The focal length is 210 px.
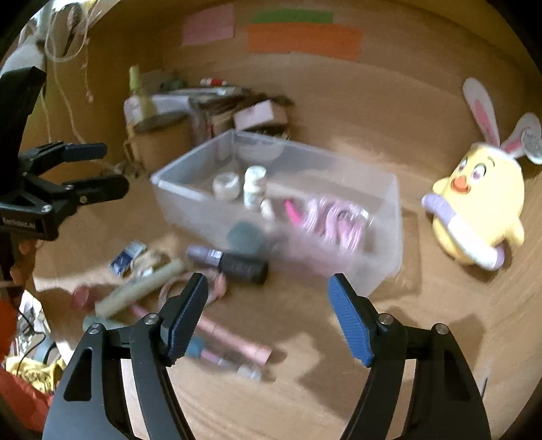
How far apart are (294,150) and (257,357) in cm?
25.6

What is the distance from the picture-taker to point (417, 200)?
1.058ft

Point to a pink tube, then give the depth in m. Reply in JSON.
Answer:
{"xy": [237, 345], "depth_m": 0.157}

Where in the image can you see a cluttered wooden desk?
(338, 399)

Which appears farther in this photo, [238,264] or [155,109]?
[155,109]

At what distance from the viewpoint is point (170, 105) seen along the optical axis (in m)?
0.283

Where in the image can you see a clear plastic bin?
(382, 244)

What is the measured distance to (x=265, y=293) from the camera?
0.654 ft

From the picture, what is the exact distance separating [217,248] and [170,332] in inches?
6.88

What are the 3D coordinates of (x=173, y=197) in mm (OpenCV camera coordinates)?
(-102, -30, 209)

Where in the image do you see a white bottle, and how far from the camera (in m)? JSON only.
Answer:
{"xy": [254, 185], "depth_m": 0.255}

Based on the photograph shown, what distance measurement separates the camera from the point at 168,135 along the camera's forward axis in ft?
0.849

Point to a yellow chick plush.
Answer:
(481,203)

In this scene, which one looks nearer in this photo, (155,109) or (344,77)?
(344,77)

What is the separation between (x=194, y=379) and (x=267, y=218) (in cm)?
15.2

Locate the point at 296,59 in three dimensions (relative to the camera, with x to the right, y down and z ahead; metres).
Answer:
(0.051, -0.287, 0.277)

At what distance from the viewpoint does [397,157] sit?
0.305 meters

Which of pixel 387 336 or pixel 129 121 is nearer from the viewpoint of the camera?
pixel 387 336

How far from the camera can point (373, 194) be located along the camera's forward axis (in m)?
0.262

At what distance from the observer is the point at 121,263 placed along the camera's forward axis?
20.4 cm

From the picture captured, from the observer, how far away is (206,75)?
1.194 ft

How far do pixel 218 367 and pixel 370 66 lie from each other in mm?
434

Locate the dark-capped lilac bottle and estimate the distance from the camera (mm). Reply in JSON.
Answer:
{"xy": [226, 261], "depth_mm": 197}
